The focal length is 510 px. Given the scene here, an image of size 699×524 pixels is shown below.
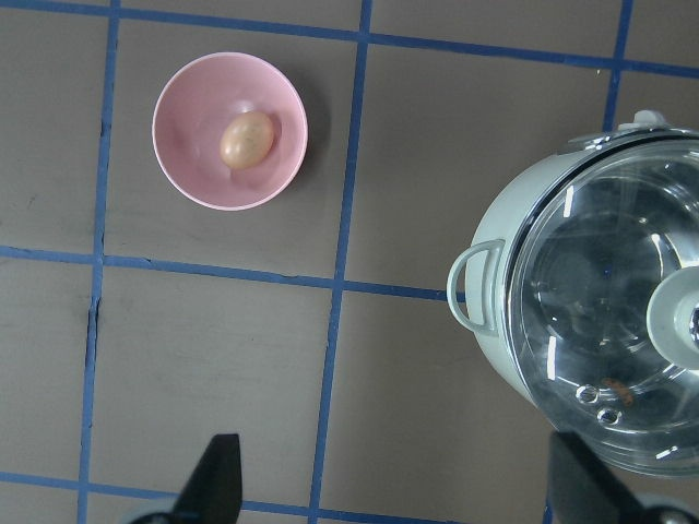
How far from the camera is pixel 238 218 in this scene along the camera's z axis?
49.4 centimetres

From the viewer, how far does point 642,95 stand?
479mm

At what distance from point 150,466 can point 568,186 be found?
0.473m

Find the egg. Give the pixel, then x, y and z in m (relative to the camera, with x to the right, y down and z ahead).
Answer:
(246, 140), at (-0.098, -0.110, 0.458)

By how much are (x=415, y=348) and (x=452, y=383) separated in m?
0.051

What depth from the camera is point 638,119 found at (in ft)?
1.326

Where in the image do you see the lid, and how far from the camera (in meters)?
(612, 306), 0.445 meters

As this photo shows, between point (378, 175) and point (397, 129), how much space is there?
0.154 ft

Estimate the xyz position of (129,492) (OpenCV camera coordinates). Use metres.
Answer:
(-0.231, 0.239, 0.518)

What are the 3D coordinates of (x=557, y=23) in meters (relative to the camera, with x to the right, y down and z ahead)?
(0.192, -0.224, 0.475)

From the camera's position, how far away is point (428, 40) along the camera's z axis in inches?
18.83

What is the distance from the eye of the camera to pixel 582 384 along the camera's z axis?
15.71 inches

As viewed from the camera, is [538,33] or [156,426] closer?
[538,33]

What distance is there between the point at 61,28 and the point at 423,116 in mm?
356

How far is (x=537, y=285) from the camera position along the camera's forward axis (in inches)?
17.16

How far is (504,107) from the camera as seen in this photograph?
48.2 cm

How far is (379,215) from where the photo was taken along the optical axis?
49.2 centimetres
